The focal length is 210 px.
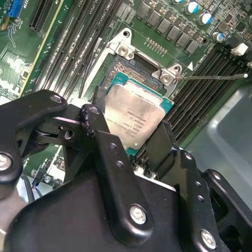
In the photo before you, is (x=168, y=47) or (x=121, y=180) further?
(x=168, y=47)

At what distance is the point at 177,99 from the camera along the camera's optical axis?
0.673 feet

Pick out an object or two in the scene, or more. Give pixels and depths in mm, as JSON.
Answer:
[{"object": "cpu", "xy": [139, 117], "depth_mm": 148}]

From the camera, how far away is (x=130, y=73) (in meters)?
0.191

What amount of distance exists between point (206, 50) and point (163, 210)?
0.158m

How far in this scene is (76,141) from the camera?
108mm

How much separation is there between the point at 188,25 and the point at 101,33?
0.074m

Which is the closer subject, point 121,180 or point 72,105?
point 121,180

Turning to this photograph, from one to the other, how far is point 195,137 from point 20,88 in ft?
0.612

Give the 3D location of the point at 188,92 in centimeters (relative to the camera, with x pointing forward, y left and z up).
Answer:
(20.4, -6.0, 3.2)

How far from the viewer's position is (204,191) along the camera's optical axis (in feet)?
0.315

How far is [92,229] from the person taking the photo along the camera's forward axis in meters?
0.060

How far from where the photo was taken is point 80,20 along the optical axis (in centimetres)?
16.9

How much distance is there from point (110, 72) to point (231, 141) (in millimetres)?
125

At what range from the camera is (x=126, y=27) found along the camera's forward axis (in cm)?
17.6

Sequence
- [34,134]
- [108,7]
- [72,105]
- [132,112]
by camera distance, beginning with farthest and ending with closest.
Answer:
[108,7] > [132,112] > [72,105] > [34,134]

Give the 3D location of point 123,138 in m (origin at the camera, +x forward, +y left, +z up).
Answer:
(0.155, 0.002, -0.010)

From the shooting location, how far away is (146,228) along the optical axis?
2.40 inches
